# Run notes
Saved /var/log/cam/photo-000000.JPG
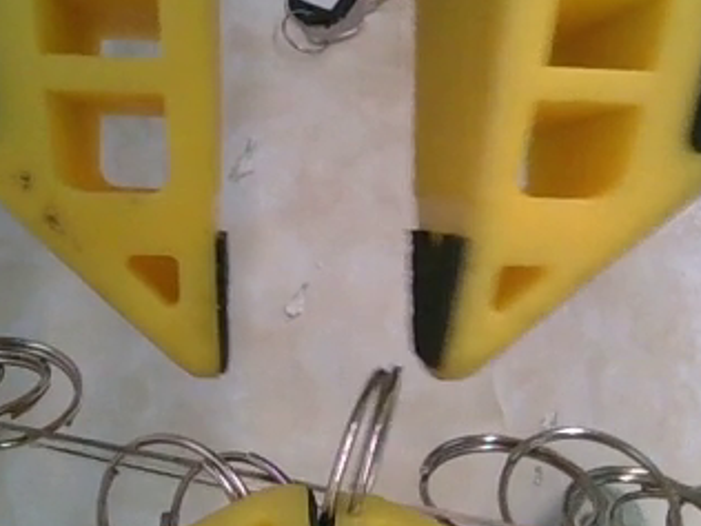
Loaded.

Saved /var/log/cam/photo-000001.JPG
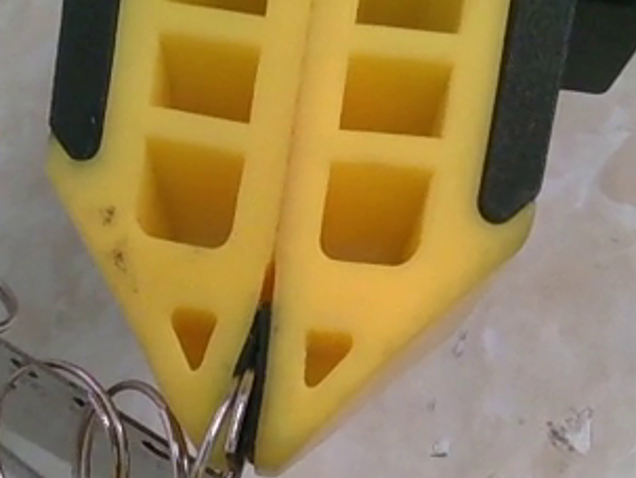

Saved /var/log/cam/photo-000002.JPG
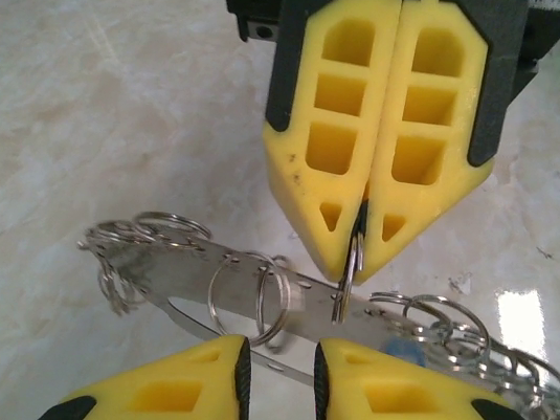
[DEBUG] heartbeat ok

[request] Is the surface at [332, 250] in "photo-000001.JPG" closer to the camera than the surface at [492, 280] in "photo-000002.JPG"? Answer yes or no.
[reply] yes
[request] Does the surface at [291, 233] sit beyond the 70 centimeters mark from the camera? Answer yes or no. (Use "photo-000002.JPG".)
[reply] no
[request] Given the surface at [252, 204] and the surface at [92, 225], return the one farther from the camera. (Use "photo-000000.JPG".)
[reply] surface at [252, 204]
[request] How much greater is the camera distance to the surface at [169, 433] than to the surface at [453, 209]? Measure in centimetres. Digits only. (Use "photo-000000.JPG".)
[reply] 16.4
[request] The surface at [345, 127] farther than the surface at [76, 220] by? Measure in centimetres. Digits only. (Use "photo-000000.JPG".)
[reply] 20.7
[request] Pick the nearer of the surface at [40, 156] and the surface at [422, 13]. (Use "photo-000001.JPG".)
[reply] surface at [422, 13]
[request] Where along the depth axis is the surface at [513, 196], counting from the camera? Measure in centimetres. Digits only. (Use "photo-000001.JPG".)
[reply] 8.5
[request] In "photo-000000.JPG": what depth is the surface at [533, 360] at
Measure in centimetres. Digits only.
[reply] 25.5
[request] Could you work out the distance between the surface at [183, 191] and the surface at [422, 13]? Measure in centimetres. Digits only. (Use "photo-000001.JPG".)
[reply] 3.3
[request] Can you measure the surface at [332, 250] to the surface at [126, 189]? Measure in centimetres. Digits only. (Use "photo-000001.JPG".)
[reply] 2.5
